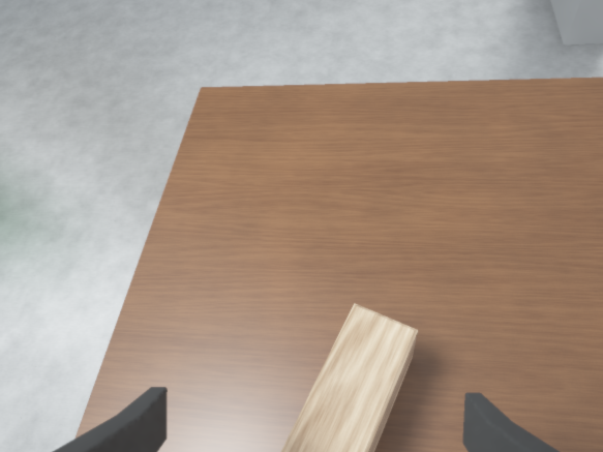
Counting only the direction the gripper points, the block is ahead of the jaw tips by 50 millimeters.
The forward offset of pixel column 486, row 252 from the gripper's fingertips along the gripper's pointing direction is 137 millimeters.
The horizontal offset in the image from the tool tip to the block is 12 millimeters to the right.
